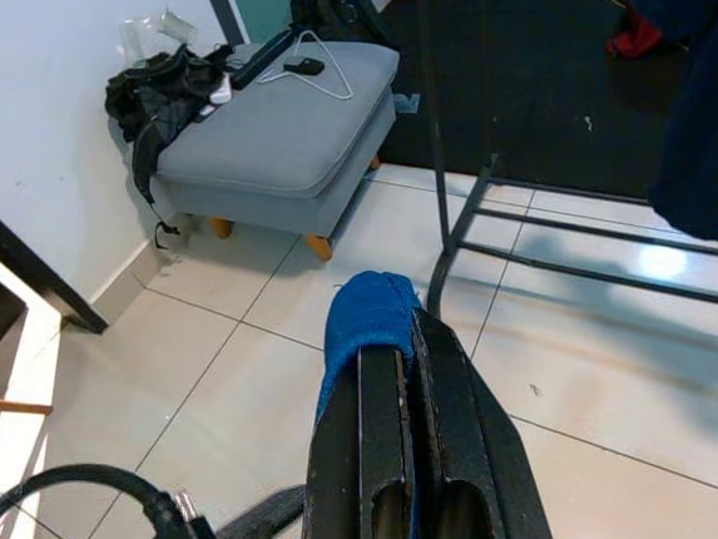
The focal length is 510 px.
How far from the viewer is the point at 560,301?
1.121 m

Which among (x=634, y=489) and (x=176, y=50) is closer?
(x=634, y=489)

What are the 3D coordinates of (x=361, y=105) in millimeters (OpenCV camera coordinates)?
(6, -373, 1148)

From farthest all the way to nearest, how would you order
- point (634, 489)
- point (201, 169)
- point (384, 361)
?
point (201, 169) > point (634, 489) > point (384, 361)

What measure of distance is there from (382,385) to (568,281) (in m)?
1.173

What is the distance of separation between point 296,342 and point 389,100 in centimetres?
67.5

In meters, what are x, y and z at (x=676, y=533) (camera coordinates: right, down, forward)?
(0.510, 0.424, 0.830)

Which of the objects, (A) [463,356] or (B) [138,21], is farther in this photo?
(B) [138,21]

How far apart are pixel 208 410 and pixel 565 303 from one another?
2.708ft

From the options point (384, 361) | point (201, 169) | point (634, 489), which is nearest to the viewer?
point (384, 361)

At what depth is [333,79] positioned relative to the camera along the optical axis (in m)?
1.213

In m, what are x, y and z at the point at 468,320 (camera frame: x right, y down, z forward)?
(0.244, 0.113, 1.141)

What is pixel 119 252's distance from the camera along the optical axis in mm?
1351

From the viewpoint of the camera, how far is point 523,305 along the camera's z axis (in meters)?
1.134

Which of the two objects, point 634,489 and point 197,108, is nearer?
point 634,489

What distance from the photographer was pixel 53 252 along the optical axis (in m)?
1.193

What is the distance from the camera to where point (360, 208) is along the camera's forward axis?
1.446m

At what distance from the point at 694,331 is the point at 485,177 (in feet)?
1.795

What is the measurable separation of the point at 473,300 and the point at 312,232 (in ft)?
1.323

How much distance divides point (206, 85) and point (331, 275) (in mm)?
555

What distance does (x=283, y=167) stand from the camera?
1.038 m

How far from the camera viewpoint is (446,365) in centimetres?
8.2

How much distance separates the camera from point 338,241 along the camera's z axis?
1.385 metres
